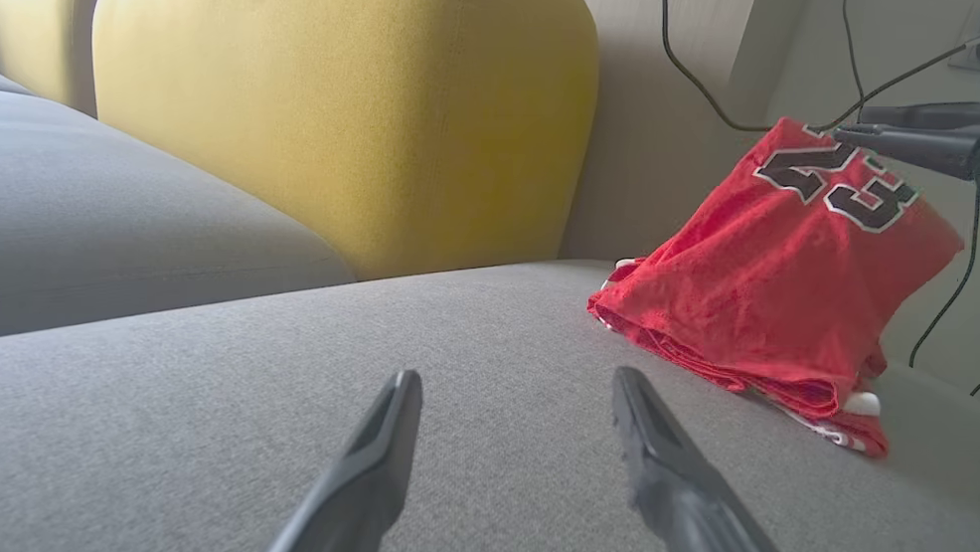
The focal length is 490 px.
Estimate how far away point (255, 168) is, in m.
0.640
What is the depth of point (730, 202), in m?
0.295
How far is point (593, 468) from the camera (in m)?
0.180
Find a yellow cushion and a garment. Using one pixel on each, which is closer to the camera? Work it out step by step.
Yellow cushion: at (344, 112), depth ≈ 52.7 cm
Garment: at (771, 282), depth ≈ 26.8 cm
Compare the depths: 26.8 < 52.7
Closer to the camera: garment
